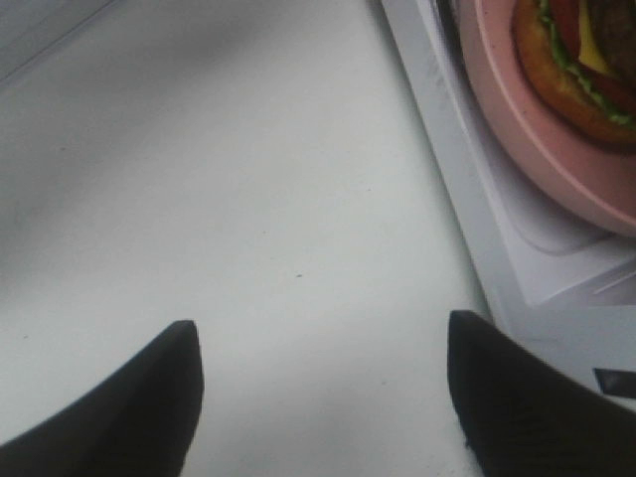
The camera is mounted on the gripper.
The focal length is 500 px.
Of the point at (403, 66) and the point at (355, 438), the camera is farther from the point at (403, 66).
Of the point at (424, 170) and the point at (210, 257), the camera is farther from the point at (424, 170).
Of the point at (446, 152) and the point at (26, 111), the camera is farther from the point at (446, 152).
